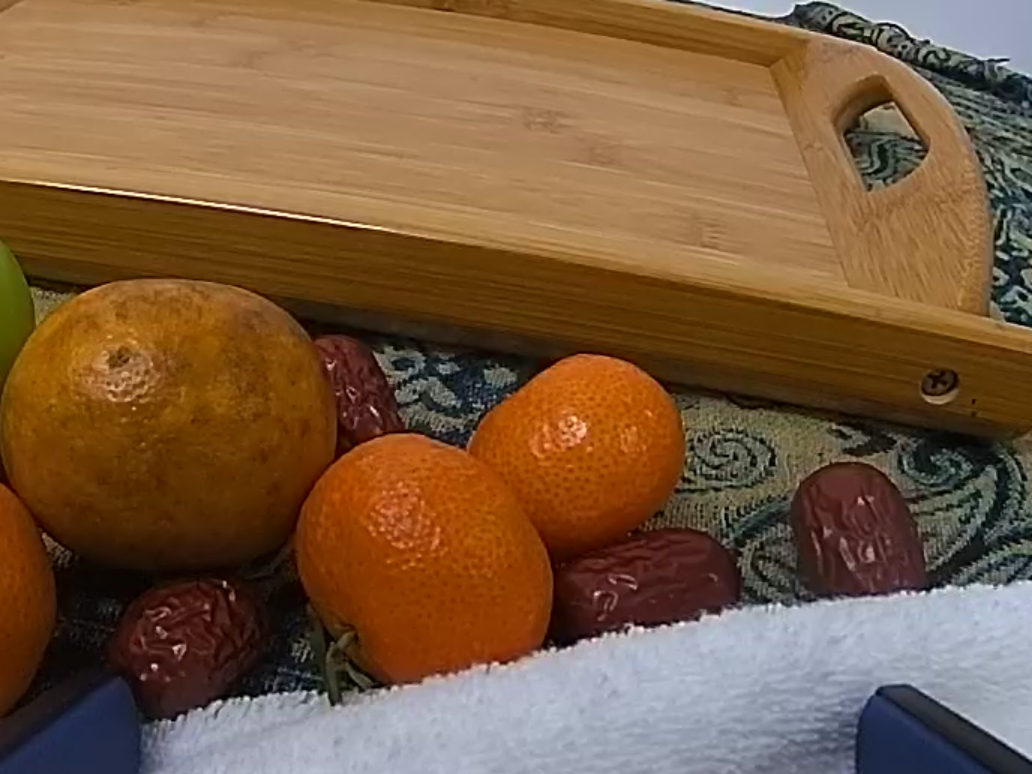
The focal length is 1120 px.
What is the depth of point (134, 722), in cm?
14.0
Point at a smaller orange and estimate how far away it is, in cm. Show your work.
Position in the image: (590, 440)
Endpoints: (534, 377), (645, 519)
Span in pixels = √((645 - 534)² + (519 - 377)²) = 180 px
Actual span ≈ 3.0 cm
Depth = focal length × actual span / span in pixels = 1120 × 3.0 / 180 = 18.7 cm
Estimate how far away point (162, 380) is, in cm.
15.4
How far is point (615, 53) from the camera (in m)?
0.402
